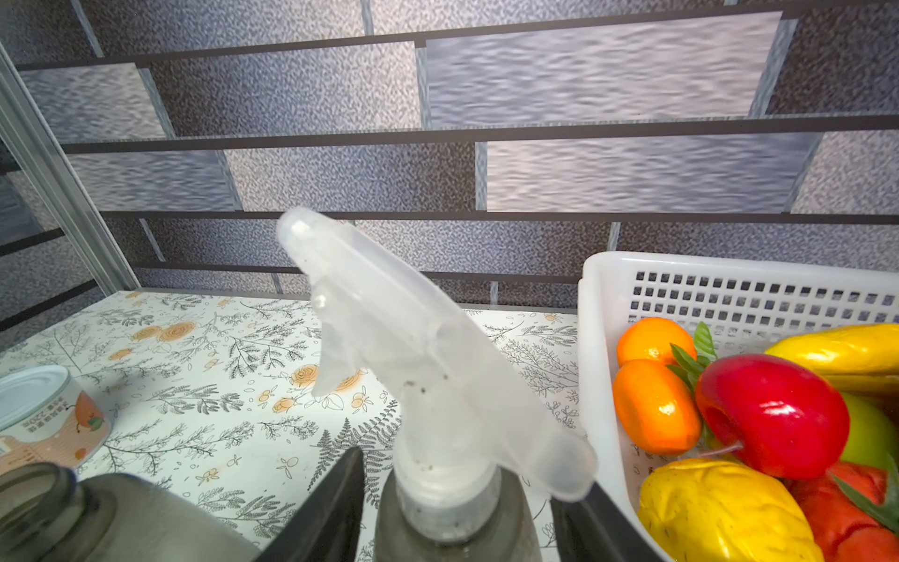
Input: So is the white slotted fruit basket at 598,301 left of the fingers, or right of them? Answer in JSON.
Output: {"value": "right"}
Input: Advance the TCP 0.11 m along its approach direction: would it remain short of the white slotted fruit basket at 598,301? Answer in JSON.
Output: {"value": true}
